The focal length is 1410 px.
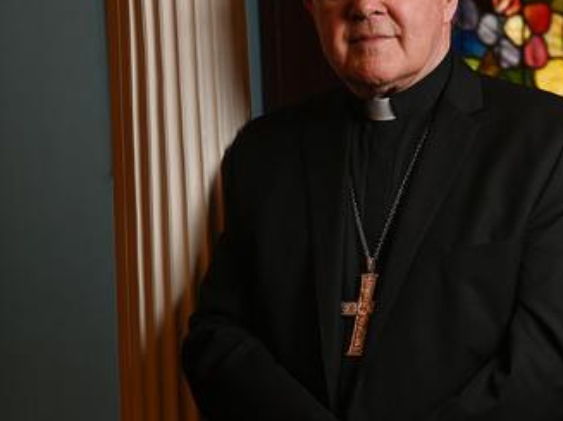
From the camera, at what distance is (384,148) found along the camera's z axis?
7.73ft

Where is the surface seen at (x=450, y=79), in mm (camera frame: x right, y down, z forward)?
(281, -218, 2330)

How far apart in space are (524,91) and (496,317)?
0.41m

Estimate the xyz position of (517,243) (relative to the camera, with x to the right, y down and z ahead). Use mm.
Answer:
(359, 50, 2126)

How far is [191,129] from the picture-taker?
2376 millimetres

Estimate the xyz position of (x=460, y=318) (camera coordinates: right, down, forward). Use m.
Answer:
(0.27, 0.17, 2.14)

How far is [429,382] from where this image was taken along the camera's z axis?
2.15 metres

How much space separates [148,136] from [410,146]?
44 centimetres

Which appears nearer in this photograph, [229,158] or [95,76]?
[229,158]

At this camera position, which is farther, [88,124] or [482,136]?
[88,124]

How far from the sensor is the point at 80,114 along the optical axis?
4.27m

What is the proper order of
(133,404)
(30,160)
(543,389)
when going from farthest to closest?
1. (30,160)
2. (133,404)
3. (543,389)

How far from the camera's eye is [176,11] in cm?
235

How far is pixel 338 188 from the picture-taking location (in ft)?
7.62

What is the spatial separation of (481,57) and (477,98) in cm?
235

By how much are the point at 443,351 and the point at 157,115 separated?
0.63 metres

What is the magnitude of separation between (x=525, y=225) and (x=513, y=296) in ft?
0.36

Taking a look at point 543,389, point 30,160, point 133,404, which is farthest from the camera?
point 30,160

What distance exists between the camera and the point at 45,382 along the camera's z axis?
4.35m

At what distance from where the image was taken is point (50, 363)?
4345 millimetres

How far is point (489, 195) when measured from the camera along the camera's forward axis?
217 cm

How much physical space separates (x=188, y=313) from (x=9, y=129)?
193 centimetres

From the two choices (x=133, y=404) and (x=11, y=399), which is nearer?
(x=133, y=404)
